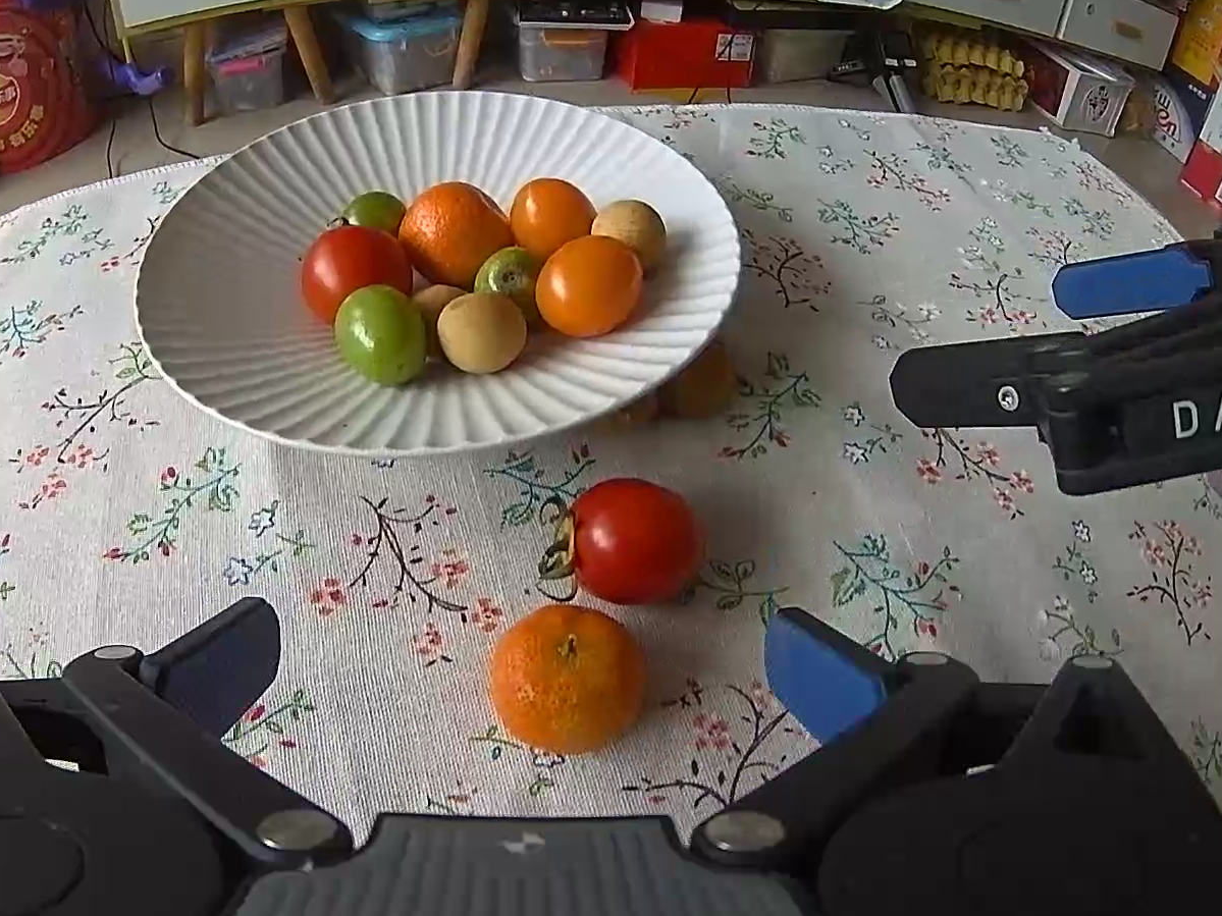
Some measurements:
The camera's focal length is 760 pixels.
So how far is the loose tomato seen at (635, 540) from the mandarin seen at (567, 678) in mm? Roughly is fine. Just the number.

40

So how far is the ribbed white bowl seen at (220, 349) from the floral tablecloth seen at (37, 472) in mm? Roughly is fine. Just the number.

87

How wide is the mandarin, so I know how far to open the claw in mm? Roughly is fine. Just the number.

36

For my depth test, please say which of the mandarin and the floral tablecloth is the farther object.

floral tablecloth

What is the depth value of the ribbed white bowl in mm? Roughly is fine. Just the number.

224

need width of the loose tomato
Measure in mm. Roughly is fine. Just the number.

34

